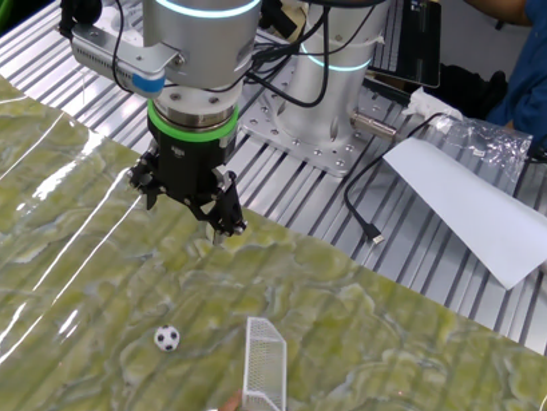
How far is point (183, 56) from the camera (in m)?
0.50
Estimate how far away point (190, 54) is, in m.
0.49
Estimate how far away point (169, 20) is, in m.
0.48
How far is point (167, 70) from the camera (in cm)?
51.4
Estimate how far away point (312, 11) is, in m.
0.99
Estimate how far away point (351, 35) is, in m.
0.97
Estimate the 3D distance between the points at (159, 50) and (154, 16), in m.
0.03
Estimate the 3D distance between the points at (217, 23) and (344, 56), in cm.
57.5
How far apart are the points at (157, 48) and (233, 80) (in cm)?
7.1
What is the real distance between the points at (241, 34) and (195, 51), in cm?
3.9
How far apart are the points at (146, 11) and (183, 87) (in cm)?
6.9
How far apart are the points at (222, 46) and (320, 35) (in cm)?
55.4
